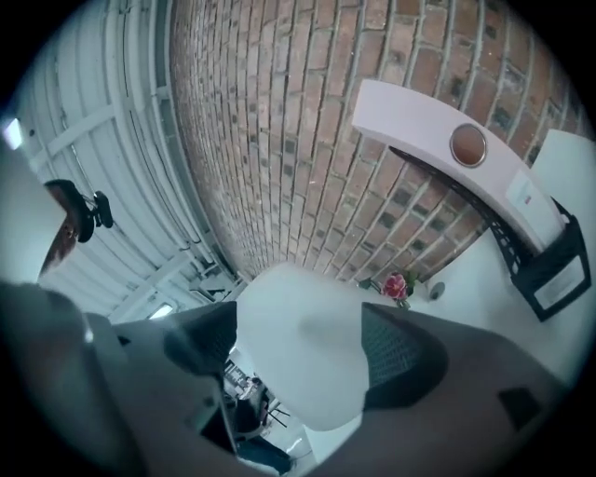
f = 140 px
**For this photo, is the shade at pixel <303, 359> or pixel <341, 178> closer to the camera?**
The shade at pixel <303, 359>.

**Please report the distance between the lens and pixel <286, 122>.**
338 mm.

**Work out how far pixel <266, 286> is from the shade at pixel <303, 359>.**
84 mm.

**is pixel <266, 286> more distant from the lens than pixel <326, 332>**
Yes.

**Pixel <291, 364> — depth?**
104 mm.

